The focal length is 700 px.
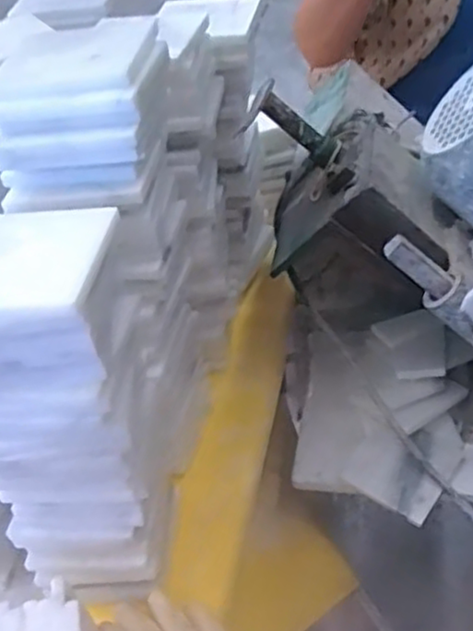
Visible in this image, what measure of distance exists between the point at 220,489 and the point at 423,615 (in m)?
0.948

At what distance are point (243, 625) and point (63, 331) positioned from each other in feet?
1.208

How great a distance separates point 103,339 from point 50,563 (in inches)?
8.70

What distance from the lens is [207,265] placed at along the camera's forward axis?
715 millimetres

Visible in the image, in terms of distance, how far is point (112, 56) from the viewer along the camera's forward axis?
19.46 inches

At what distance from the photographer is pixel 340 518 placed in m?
1.511

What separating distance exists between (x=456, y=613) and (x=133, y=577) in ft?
3.459

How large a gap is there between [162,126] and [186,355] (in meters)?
0.223

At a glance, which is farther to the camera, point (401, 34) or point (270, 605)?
point (401, 34)

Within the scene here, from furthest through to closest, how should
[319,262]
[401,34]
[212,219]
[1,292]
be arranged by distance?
[401,34] > [319,262] > [212,219] > [1,292]

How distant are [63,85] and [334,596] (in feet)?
1.810

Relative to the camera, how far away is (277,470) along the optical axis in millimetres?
913

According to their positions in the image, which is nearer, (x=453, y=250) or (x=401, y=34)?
(x=453, y=250)

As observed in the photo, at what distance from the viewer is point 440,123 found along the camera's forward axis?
627 mm

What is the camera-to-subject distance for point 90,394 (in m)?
0.437

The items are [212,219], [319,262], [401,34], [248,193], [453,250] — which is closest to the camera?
[453,250]

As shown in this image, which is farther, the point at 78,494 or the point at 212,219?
the point at 212,219

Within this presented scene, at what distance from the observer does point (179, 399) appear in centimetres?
65.3

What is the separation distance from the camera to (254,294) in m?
0.925

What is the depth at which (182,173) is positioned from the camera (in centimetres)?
61.2

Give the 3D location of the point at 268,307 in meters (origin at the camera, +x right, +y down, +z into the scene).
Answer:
(0.041, -0.010, 0.899)

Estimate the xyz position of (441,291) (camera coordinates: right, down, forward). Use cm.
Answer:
(17.3, -2.0, 58.9)

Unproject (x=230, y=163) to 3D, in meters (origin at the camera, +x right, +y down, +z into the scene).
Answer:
(-0.006, -0.161, 0.760)
